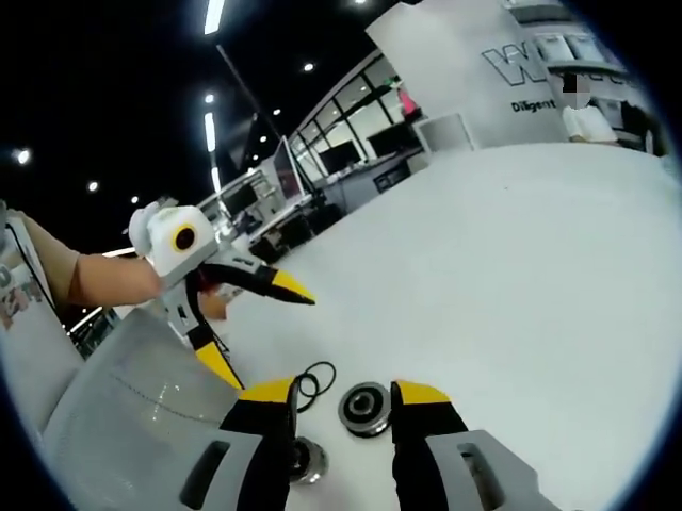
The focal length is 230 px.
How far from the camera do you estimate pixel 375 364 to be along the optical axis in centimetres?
19.3

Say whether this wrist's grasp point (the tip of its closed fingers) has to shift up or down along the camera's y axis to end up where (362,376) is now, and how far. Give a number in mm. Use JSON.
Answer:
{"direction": "down", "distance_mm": 34}

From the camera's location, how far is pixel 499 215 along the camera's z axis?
0.29 metres

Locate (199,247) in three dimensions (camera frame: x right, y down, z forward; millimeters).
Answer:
(-139, -22, 185)

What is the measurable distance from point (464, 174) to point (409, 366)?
2.038 ft

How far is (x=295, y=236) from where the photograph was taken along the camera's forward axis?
3.19 metres

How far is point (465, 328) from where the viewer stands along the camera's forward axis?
0.577 ft

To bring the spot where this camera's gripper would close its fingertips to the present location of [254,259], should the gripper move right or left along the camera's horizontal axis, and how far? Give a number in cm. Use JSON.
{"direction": "left", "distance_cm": 10.0}

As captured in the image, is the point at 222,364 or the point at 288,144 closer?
the point at 222,364

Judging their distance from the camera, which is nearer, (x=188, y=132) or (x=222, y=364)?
(x=222, y=364)

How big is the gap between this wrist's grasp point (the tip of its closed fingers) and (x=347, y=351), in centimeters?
10.0

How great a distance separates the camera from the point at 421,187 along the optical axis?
629mm

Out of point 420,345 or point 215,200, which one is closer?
point 420,345

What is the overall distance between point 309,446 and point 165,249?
0.646 ft

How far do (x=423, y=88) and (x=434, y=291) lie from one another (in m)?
2.47

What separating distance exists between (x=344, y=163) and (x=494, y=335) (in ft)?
8.56

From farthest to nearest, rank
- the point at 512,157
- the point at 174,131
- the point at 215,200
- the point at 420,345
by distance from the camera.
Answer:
the point at 215,200 → the point at 174,131 → the point at 512,157 → the point at 420,345

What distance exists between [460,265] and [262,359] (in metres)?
0.28

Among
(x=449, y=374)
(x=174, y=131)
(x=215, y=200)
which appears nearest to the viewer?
(x=449, y=374)

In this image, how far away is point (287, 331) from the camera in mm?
307

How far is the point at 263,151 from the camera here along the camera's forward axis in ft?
13.24

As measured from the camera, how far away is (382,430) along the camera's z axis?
0.423 ft

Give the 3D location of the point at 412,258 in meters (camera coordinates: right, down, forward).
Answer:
(0.101, -0.017, 0.318)

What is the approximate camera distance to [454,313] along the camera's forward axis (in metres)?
0.20

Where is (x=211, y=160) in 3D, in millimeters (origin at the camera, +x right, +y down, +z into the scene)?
(-2362, -1968, 3173)

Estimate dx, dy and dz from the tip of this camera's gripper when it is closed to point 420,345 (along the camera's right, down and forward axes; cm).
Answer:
(6.5, 0.6, 6.1)

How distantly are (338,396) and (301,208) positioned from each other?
656 mm
